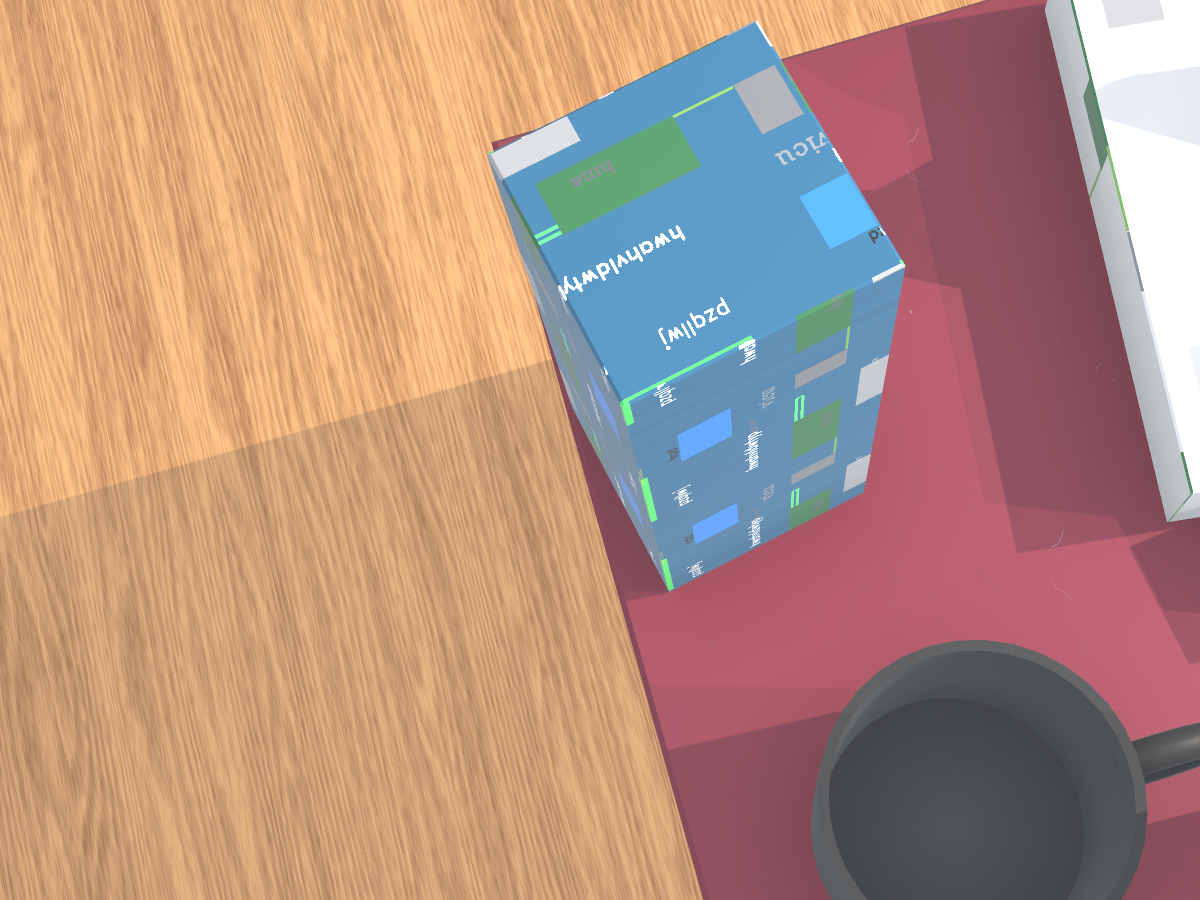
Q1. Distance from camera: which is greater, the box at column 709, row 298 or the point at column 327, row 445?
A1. point at column 327, row 445

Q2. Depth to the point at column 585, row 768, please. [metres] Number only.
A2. 1.36

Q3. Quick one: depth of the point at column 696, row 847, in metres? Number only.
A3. 0.59

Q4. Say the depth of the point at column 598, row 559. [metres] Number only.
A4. 1.41

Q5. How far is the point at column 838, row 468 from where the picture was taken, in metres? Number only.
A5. 0.57

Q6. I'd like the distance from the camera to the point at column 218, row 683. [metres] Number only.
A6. 1.41

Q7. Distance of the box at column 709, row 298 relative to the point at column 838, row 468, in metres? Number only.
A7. 0.16

